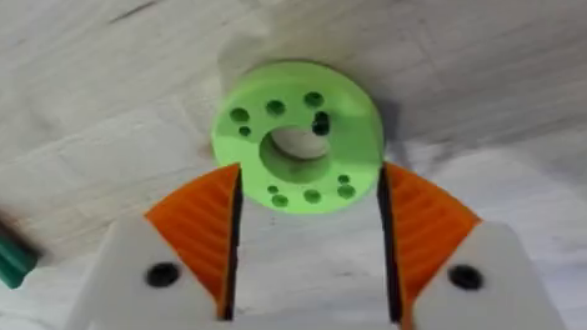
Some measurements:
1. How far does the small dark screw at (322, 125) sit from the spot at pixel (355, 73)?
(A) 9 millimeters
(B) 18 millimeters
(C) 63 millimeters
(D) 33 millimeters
D
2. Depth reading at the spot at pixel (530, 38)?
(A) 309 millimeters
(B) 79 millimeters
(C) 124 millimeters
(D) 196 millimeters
D
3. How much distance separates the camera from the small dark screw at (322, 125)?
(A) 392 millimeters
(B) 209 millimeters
B
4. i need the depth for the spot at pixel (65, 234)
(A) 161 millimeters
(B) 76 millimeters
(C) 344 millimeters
C
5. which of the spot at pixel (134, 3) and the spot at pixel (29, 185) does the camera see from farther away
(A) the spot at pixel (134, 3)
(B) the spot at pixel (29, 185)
B
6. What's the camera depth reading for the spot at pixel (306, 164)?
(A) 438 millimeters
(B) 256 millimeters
B
